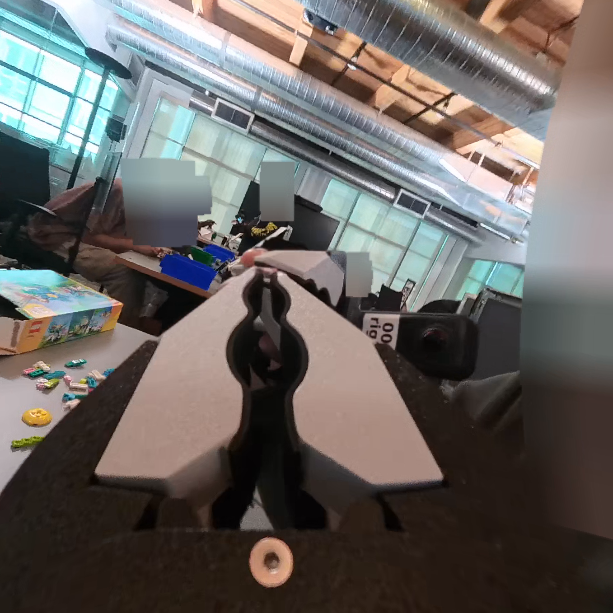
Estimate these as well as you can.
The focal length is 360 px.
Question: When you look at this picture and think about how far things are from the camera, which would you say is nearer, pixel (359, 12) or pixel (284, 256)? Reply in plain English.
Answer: Pixel (284, 256), I think.

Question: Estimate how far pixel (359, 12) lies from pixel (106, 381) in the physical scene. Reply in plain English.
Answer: roughly 3086mm

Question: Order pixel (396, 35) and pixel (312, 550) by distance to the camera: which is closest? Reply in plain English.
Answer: Pixel (312, 550) is nearer the lens.

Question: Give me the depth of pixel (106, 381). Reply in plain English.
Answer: The depth is 78mm.

